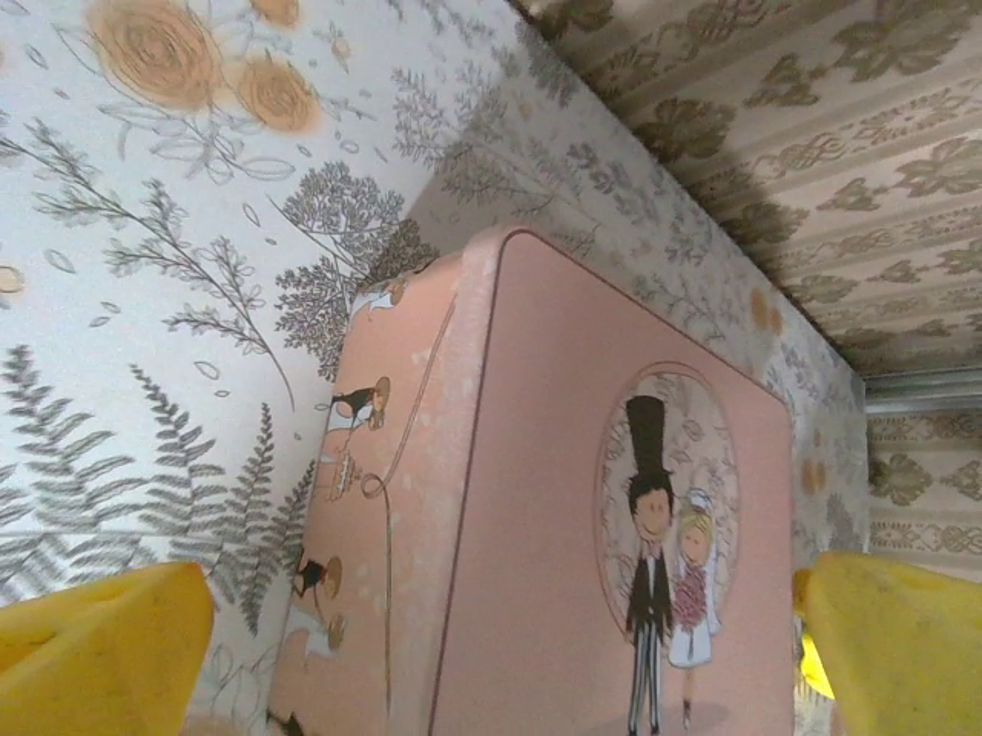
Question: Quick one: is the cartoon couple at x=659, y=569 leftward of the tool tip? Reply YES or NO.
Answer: NO

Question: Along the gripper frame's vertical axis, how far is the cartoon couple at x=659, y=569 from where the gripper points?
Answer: Move the gripper 9.7 centimetres down.

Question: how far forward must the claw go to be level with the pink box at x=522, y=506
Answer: 7.4 centimetres from the fingertips.

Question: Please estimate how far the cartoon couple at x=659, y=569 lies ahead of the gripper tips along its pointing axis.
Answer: About 10.3 centimetres, forward only.

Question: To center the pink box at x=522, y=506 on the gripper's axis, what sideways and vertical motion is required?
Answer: You'd move 0.6 centimetres right and 4.3 centimetres down.

